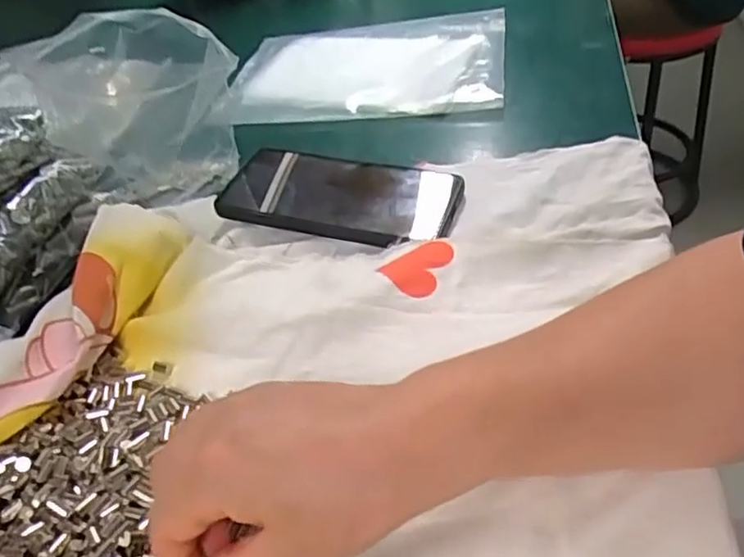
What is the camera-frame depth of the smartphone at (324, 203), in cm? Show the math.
Opposite edges: (224, 188), (454, 220)
True size across the line of sight ≈ 16.1 cm
Apparent size = sqrt((454 - 224)^2 + (220 - 188)^2) = 232 px
Focal length ≈ 660 px
Depth = focal length * true size / apparent size = 660 * 16.1 / 232 = 45.8 cm
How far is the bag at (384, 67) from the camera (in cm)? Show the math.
Opposite edges: (230, 88), (504, 60)
True size across the line of sight ≈ 25.8 cm
Apparent size = sqrt((504 - 230)^2 + (88 - 60)^2) = 275 px
Depth = focal length * true size / apparent size = 660 * 25.8 / 275 = 61.9 cm
